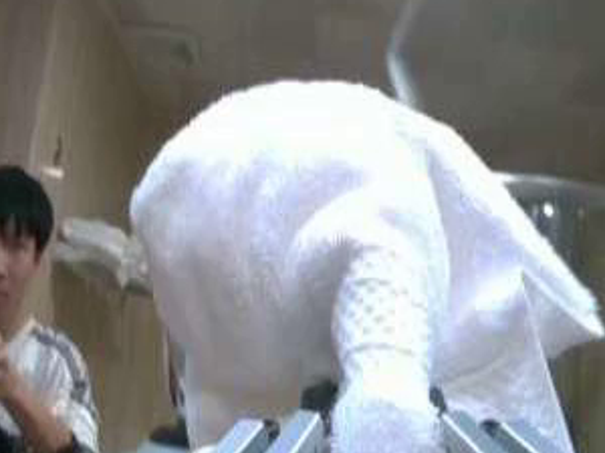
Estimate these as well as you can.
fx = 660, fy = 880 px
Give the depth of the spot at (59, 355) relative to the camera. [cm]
149.6 centimetres, roughly.
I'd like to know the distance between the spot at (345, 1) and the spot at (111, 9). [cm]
About 79.7 centimetres apart.
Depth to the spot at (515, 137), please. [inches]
It's roughly 100.8 inches from the lens.
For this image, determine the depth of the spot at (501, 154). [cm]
About 273.7 centimetres from the camera.
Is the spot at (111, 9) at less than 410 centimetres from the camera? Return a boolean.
True
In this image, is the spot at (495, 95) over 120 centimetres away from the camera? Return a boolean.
True
